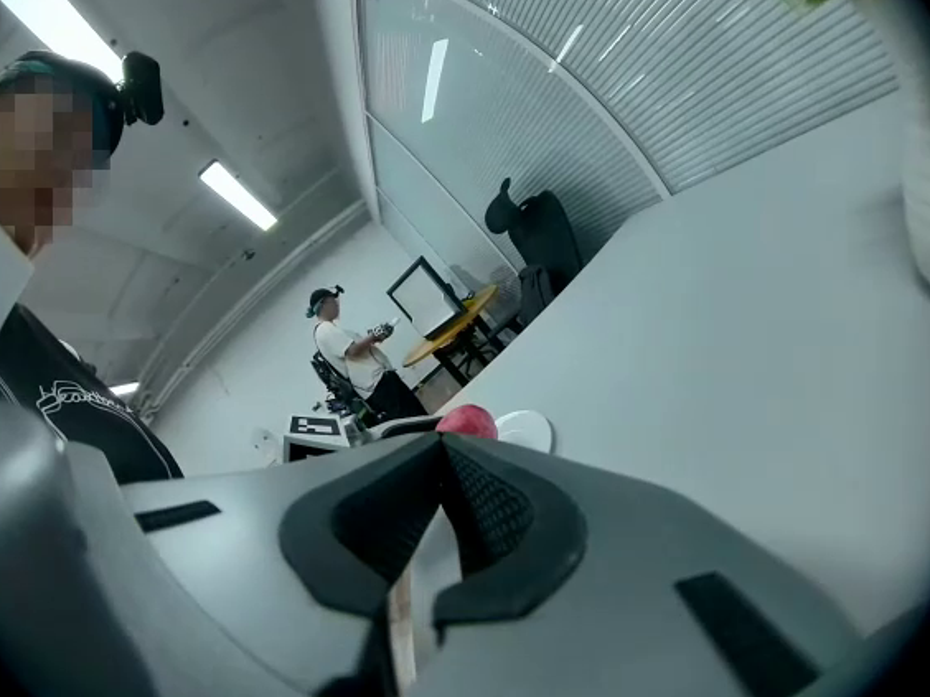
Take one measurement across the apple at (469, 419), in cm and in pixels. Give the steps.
Actual span ≈ 6.2 cm
Edges: (443, 416), (496, 423)
Span in the image = sqrt((496 - 443)^2 + (423 - 416)^2) = 53 px
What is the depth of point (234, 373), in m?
3.436
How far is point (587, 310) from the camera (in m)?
0.480
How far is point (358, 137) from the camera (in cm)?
200.9
